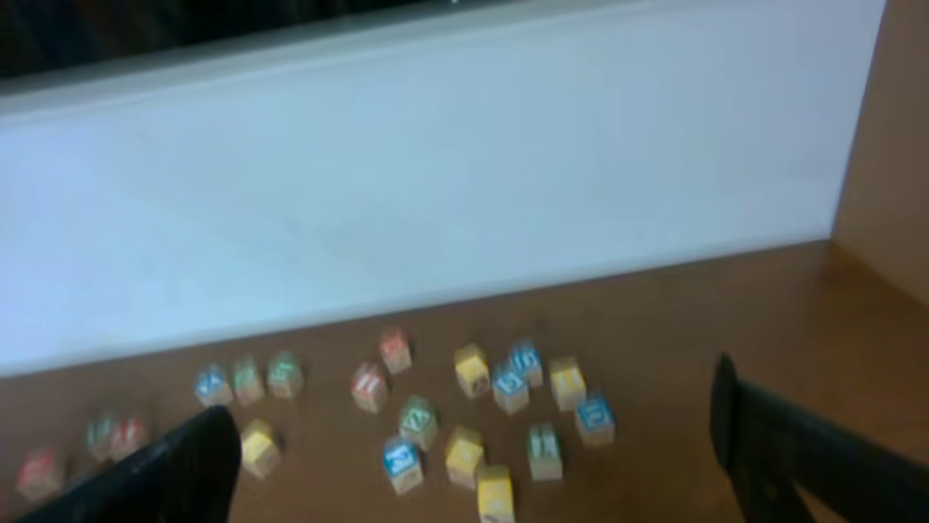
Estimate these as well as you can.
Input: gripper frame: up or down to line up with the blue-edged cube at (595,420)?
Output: down
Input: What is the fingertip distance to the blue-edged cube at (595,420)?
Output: about 42.5 centimeters
